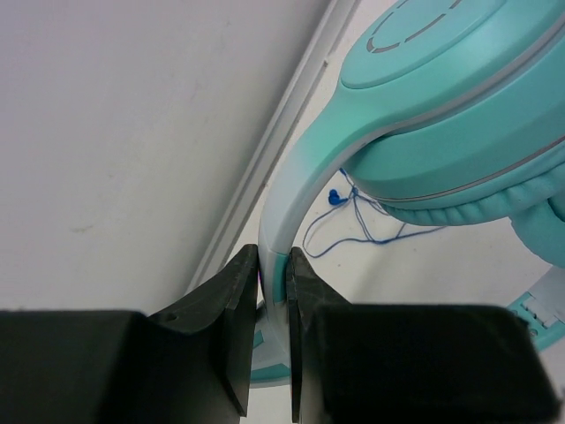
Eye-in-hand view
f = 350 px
Operator: In this picture, how far from the camera is the point at x=481, y=340? Report lengths in cm.
Robot: Estimated at 3 cm.
Operator: please estimate depth for the point at x=271, y=281
Report lengths in cm.
Robot: The depth is 12 cm.
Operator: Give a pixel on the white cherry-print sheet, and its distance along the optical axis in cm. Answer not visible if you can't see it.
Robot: not visible
Operator: Point to the headphones, then give the depth in cm. Answer not visible if you can't see it.
Robot: x=441, y=106, 9 cm
